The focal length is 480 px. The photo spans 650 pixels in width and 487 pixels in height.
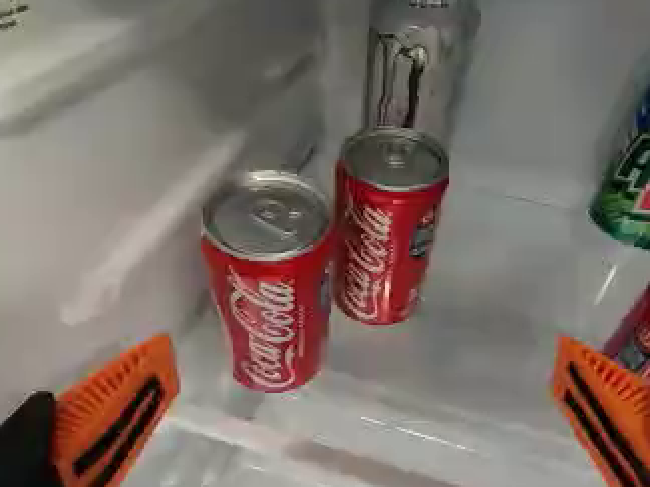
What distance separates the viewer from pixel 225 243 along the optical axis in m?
0.192

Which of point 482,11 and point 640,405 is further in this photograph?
point 482,11

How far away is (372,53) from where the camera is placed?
29.1 centimetres

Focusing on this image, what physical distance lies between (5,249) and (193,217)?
0.099m

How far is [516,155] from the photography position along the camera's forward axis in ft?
1.235

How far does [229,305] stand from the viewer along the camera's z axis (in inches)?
8.21

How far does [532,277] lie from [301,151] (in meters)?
0.235

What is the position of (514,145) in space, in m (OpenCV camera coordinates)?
(0.153, -0.079, 0.372)

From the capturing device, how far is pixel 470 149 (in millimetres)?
387

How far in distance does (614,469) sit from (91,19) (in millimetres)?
219

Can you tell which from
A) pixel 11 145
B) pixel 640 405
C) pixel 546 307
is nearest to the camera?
pixel 640 405

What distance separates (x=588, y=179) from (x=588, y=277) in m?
0.092

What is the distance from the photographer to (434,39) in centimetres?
27.0

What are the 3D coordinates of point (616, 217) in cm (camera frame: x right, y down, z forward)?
(21.3, -1.9, 33.0)

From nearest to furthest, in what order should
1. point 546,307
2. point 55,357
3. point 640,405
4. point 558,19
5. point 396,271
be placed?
1. point 640,405
2. point 55,357
3. point 396,271
4. point 558,19
5. point 546,307

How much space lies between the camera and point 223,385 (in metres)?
0.272

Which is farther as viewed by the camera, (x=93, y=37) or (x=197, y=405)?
(x=197, y=405)

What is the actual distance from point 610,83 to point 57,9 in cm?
33.5

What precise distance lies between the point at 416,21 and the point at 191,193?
157mm

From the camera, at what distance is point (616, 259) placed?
1.256ft

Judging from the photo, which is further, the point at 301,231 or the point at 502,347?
the point at 502,347

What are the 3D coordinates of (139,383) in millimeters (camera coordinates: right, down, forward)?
(-59, 45, 158)

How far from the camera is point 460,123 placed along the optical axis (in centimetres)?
37.7
